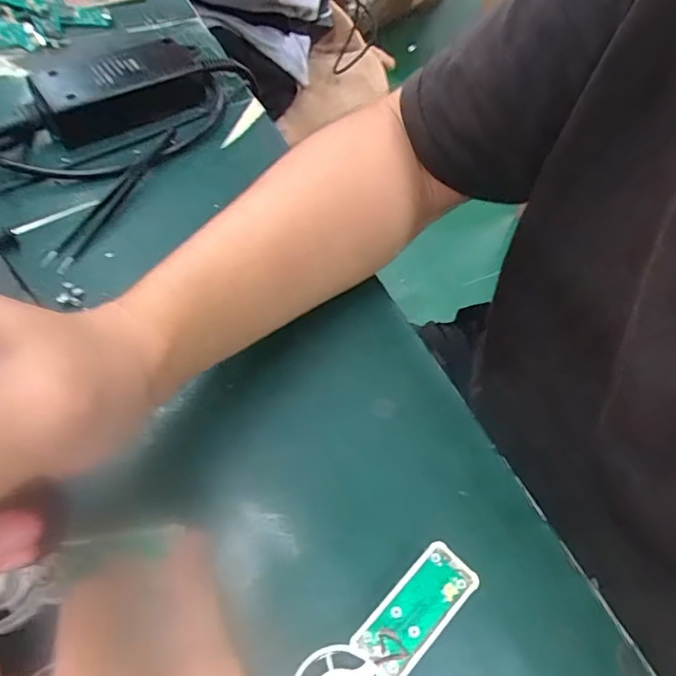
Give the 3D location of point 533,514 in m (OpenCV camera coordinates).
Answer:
(0.098, 0.088, 0.253)

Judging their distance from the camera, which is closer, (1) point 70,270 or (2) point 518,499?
(2) point 518,499

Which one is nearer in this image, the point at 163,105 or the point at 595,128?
the point at 595,128

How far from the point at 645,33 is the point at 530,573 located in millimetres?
236

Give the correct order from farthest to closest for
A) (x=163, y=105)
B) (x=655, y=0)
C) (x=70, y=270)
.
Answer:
1. (x=163, y=105)
2. (x=70, y=270)
3. (x=655, y=0)

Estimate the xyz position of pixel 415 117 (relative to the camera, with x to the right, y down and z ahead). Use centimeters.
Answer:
(4.5, -12.9, 29.6)

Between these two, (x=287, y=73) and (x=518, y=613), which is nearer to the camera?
(x=518, y=613)

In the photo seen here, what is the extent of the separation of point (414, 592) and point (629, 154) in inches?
8.54

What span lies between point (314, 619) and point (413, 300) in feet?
1.179

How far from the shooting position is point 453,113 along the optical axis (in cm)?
27.6

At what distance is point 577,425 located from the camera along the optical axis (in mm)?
307

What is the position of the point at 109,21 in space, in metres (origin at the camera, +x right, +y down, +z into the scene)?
(-0.204, -0.283, 0.452)

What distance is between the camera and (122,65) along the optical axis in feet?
1.252

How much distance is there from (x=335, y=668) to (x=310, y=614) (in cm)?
2.5

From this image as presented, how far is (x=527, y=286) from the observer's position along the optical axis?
0.322 meters

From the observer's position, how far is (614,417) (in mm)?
277

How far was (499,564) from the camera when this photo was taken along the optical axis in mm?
239

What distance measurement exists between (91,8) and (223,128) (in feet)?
0.667

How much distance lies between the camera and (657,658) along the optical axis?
24.5 cm

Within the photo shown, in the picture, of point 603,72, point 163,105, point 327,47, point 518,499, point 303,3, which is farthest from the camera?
point 327,47

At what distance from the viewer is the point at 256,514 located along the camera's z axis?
0.804ft

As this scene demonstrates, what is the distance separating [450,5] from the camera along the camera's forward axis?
225.7 cm

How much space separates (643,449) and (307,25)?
2.492ft
